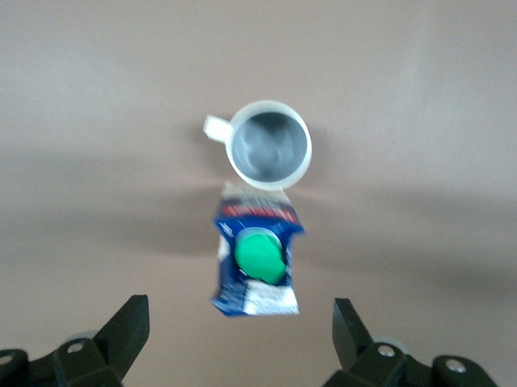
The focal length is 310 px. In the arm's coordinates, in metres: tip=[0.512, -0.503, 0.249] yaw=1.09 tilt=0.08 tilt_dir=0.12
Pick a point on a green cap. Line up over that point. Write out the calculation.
Green cap: at (257, 251)
Where the gripper would land: (243, 262)
Offset right in the picture ≈ 0.011 m
Offset up in the picture ≈ 0.008 m
Picture right, in the arm's axes = (cos(yaw), sin(yaw)) = (cos(1.09), sin(1.09)) = (0.462, 0.887)
Picture up, in the arm's axes = (-sin(yaw), cos(yaw)) = (-0.887, 0.462)
Move = offset right × picture right + offset up × picture up = 0.011 × (0.462, 0.887) + 0.008 × (-0.887, 0.462) = (-0.002, 0.013) m
Target = tip + move = (0.512, -0.503) + (-0.002, 0.013) = (0.510, -0.490) m
Distance to move = √((-0.002)² + 0.013²) = 0.013 m
Lined up to begin with (within 0.02 m)? 0.013 < 0.02, so yes
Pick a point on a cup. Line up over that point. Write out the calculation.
Cup: at (266, 139)
Where the gripper would land: (243, 262)
Offset right in the picture ≈ 0.030 m
Offset up in the picture ≈ 0.098 m
Picture right, in the arm's axes = (cos(yaw), sin(yaw)) = (cos(1.09), sin(1.09)) = (0.462, 0.887)
Picture up, in the arm's axes = (-sin(yaw), cos(yaw)) = (-0.887, 0.462)
Move = offset right × picture right + offset up × picture up = 0.030 × (0.462, 0.887) + 0.098 × (-0.887, 0.462) = (-0.073, 0.072) m
Target = tip + move = (0.512, -0.503) + (-0.073, 0.072) = (0.439, -0.431) m
Distance to move = √((-0.073)² + 0.072²) = 0.103 m
Lined up to begin with (within 0.02 m)? 0.103 ≥ 0.02, so no
